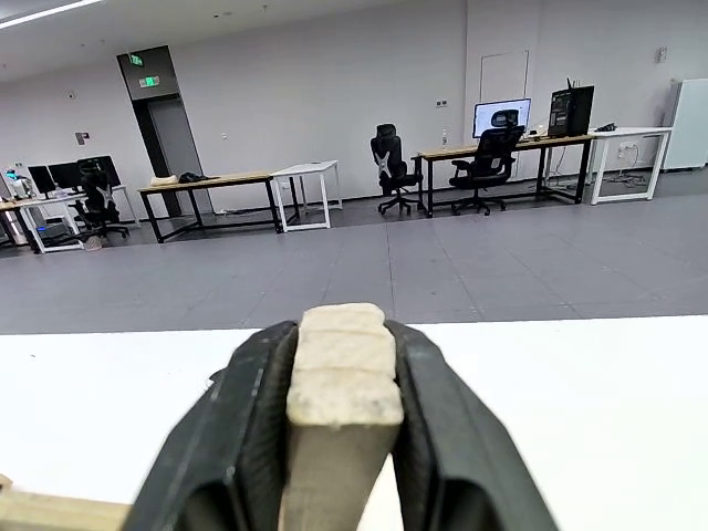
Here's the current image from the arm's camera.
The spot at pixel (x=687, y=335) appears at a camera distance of 346 millimetres.
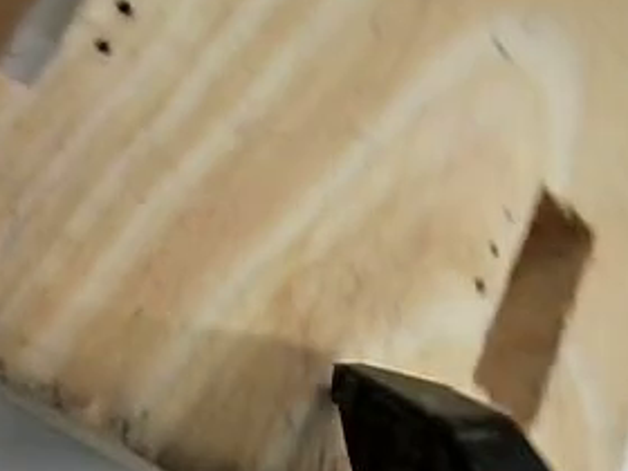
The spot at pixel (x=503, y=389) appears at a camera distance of 128 millimetres.
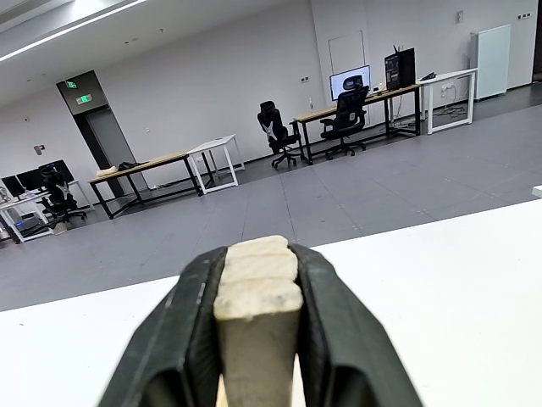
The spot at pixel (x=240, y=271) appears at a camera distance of 74 millimetres.
